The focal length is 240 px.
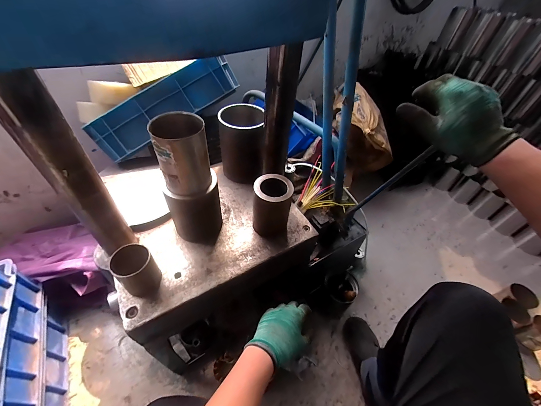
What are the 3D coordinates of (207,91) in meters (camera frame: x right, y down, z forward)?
(-0.184, -0.323, 0.703)

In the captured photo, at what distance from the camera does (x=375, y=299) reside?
3.162 ft

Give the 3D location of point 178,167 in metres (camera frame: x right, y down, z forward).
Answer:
(-0.164, -0.063, 0.429)

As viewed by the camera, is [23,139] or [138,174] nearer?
[23,139]

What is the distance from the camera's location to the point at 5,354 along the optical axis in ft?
1.79

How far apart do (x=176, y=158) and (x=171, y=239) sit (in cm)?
24.5

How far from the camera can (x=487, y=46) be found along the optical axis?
3.825 ft

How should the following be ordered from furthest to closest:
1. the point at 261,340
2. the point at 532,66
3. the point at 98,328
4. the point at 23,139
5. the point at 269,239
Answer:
the point at 532,66, the point at 98,328, the point at 269,239, the point at 261,340, the point at 23,139

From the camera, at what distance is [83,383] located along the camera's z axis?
72.2 cm

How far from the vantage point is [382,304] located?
0.95 m

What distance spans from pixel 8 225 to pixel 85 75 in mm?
672

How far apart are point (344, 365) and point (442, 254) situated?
722 millimetres

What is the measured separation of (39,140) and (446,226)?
4.961 ft

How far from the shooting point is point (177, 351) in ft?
2.50

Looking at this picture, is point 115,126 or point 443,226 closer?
point 115,126

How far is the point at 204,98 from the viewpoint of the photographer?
0.71 metres

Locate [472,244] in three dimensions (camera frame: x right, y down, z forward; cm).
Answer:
(95.4, 19.6, 114.3)

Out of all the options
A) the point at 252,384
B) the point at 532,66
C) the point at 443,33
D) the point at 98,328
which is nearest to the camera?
the point at 252,384

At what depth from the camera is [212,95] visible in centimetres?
70.9

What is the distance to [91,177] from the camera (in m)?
0.41

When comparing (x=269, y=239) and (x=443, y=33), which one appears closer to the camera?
(x=269, y=239)

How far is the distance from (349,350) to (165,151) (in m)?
0.85

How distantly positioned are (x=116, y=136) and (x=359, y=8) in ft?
2.14
